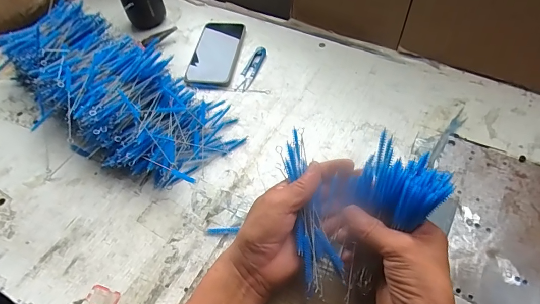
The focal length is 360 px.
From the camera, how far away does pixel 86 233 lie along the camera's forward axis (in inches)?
17.55

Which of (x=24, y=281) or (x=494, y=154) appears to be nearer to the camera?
(x=24, y=281)

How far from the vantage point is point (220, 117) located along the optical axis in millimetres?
532

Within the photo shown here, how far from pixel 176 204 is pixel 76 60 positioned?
11.60 inches

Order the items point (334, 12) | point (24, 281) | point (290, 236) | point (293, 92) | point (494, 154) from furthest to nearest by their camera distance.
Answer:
point (334, 12) → point (293, 92) → point (494, 154) → point (24, 281) → point (290, 236)

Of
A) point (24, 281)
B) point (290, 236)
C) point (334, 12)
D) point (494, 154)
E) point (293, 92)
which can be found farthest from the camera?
point (334, 12)

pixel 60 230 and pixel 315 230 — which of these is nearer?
pixel 315 230

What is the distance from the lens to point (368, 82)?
58.0 cm

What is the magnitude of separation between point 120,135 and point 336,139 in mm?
299

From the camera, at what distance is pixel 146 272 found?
0.409 meters

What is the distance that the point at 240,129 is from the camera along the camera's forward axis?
533 millimetres

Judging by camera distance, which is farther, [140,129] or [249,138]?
[249,138]

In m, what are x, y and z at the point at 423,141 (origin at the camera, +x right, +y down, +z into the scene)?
(0.213, -0.014, 0.495)

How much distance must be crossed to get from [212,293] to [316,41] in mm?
478

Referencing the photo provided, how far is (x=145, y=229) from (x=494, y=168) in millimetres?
442

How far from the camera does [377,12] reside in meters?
0.626

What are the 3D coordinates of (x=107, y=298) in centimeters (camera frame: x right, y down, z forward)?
(-18.0, 16.2, 39.5)

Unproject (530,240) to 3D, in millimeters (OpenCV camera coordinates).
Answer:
(284, 97, 390)

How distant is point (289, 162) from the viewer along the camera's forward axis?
0.387m

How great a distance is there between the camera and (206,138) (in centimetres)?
49.9

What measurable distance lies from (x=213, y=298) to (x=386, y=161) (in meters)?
0.206

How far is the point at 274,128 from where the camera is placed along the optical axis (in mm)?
529

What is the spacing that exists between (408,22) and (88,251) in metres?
0.585
